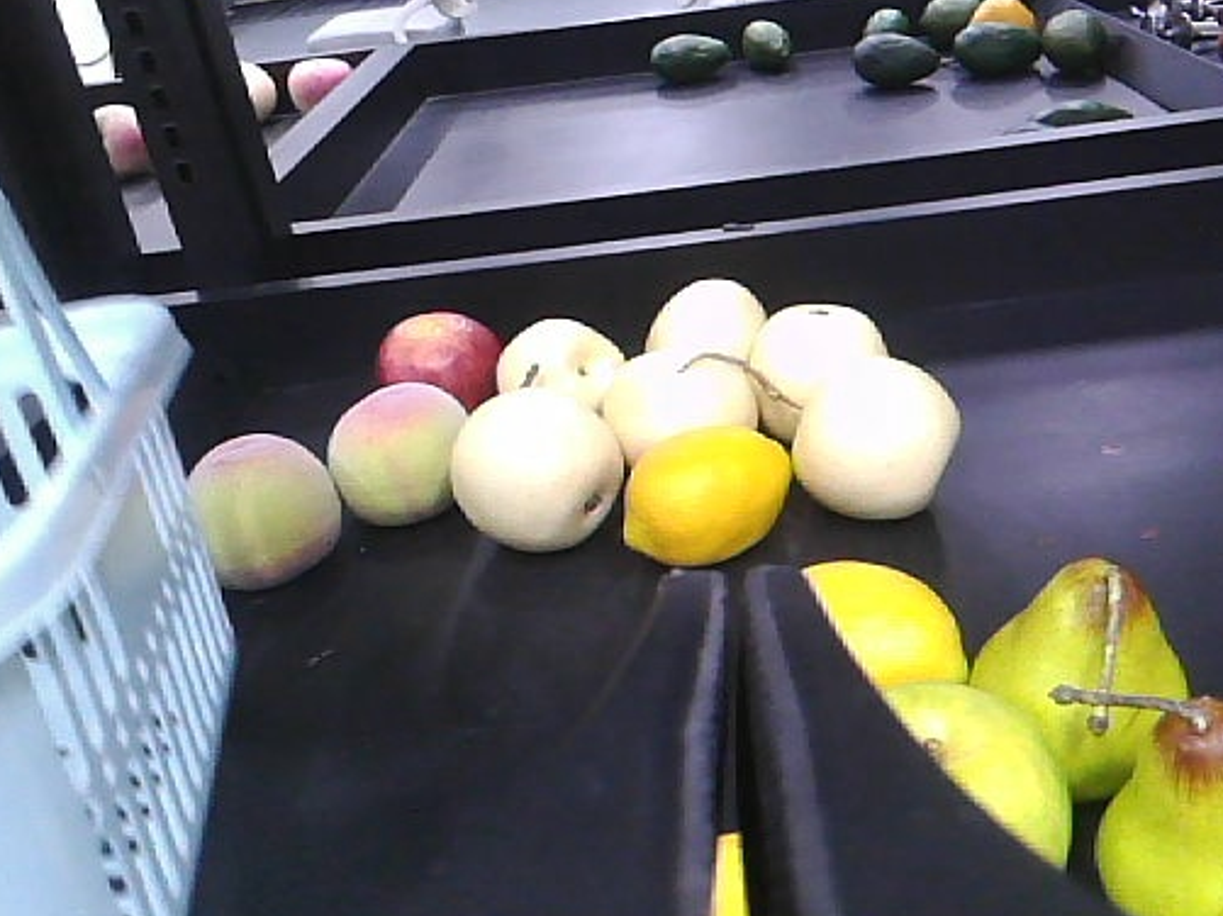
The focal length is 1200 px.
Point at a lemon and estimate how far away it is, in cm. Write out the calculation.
Position in the image: (707, 493)
Opposite edges: (624, 496), (785, 496)
Size in the image = 785 - 624 = 161 px
Real size: about 7.9 cm
Distance = focal length * real size / size in the image = 1200 * 7.9 / 161 = 58.9 cm
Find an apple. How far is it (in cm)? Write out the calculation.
Position in the image: (532, 459)
Opposite edges: (460, 431), (611, 507)
Size in the image = sqrt((611 - 460)^2 + (507 - 431)^2) = 169 px
Real size: about 8.5 cm
Distance = focal length * real size / size in the image = 1200 * 8.5 / 169 = 60.4 cm
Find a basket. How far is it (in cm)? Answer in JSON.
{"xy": [88, 622], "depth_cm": 34.1}
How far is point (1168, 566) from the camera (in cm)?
55.5
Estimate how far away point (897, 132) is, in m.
1.22
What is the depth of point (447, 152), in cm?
135.3
